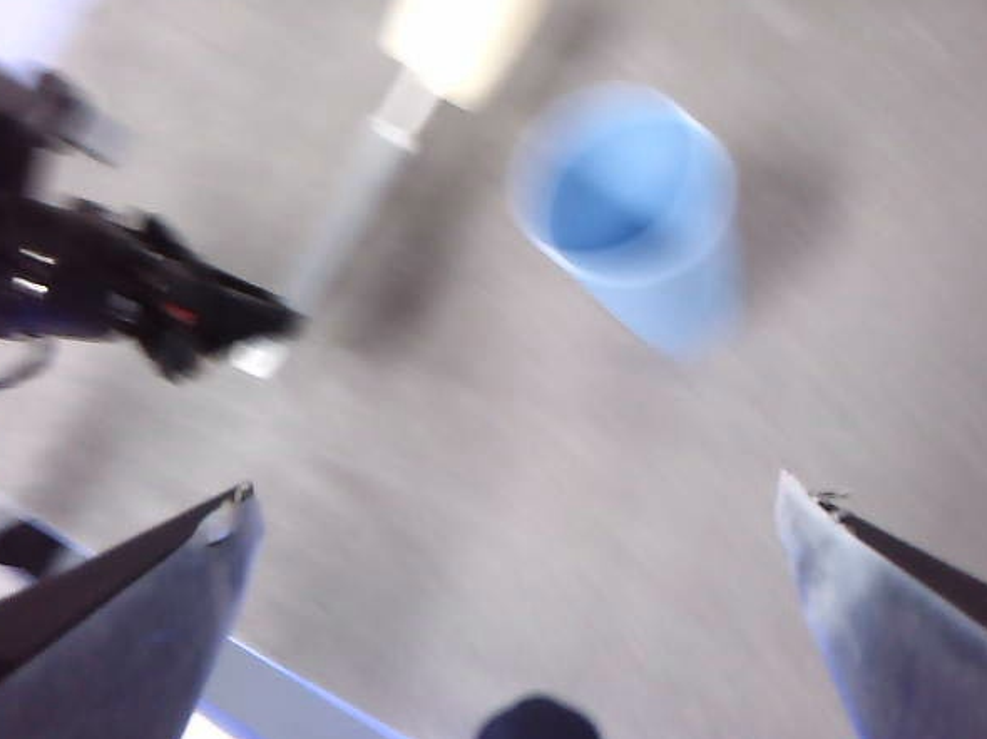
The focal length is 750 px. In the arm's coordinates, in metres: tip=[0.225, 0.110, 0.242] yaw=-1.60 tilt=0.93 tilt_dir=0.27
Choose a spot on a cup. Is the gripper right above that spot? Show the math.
Cup: at (631, 211)
Spot straight below the gripper: (717, 665)
Gap right in the picture ≈ -0.012 m
Gap up in the picture ≈ 0.209 m
Picture right, in the arm's axes = (cos(yaw), sin(yaw)) = (cos(-1.60), sin(-1.60)) = (-0.029, -1.000)
Picture up, in the arm's axes = (-sin(yaw), cos(yaw)) = (1.000, -0.029)
Move = gap right * picture right + gap up * picture up = -0.012 * (-0.029, -1.000) + 0.209 * (1.000, -0.029) = (0.209, 0.006) m
New position = tip + move = (0.225, 0.110) + (0.209, 0.006) = (0.434, 0.116) m
Distance to move = sqrt(0.209^2 + 0.006^2) = 0.209 m
Lined up (within 0.02 m)? 0.209 >= 0.02, so no
